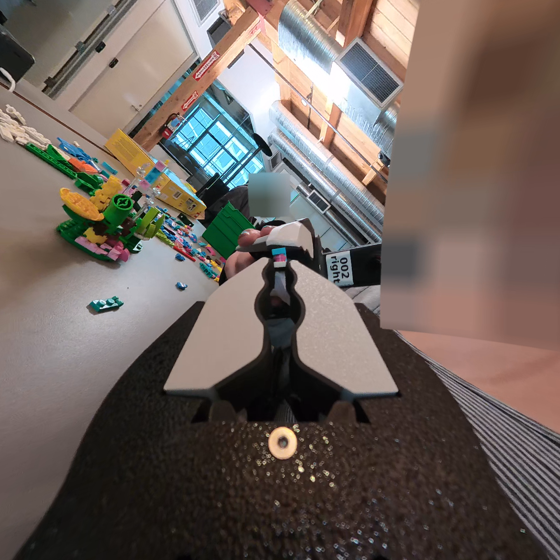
For the grey table located at (75, 348) versus the yellow box located at (130, 153), closer to the camera is the grey table.
From the viewpoint of this photo, the point at (324, 122) is 169in away.
From where the picture was taken, the point at (57, 427) is about 4in away.
The point at (374, 88) sits deeper in the scene than the point at (135, 153), by 68in.
The estimated depth of the green bin located at (225, 230) from the camera is 27in.
The camera is separated from the point at (232, 63) by 175in.
